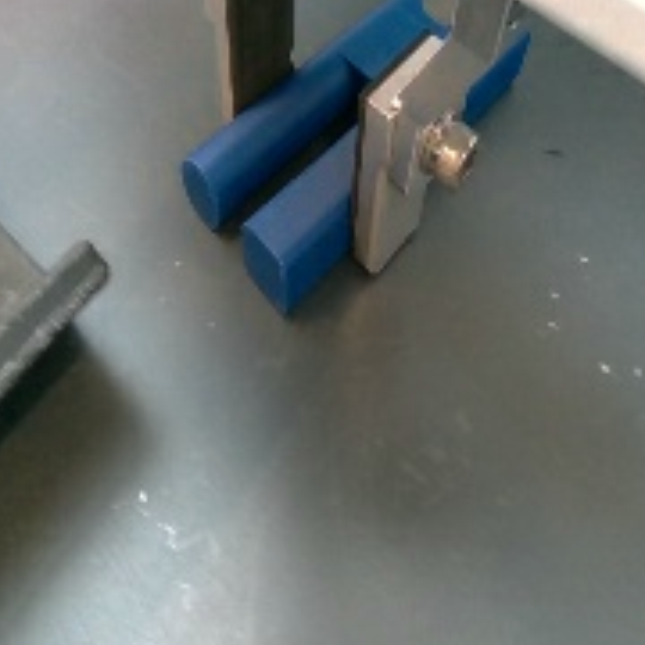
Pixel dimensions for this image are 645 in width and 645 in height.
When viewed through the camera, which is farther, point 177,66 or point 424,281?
point 177,66

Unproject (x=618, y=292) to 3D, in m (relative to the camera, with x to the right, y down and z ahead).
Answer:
(0.074, -0.006, 0.144)

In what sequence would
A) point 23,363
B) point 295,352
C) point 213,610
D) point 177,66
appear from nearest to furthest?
1. point 23,363
2. point 213,610
3. point 295,352
4. point 177,66

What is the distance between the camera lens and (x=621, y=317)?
141 millimetres

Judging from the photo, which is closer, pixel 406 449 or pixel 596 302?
pixel 406 449

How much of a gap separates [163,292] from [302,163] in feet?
0.155

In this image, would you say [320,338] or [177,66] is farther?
[177,66]

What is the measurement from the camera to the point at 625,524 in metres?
0.119

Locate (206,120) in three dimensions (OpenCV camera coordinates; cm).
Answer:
(-3.4, -4.4, 15.7)

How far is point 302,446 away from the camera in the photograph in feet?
0.393

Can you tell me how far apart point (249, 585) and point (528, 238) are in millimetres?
96

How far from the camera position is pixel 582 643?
0.109 m

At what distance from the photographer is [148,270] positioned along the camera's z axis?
134 millimetres

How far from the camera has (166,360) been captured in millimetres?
125

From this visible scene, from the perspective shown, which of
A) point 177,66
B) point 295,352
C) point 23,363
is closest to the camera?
point 23,363

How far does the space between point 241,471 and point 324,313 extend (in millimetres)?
35

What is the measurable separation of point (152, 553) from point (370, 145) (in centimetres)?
7.4

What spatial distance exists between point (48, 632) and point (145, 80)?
115mm

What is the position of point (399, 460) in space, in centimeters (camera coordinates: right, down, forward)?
(1.6, 2.2, 12.0)

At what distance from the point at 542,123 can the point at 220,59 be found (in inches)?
3.84

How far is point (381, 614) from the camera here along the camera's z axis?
10.7 centimetres

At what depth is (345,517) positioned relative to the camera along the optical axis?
0.375ft

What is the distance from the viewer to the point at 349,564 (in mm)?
111
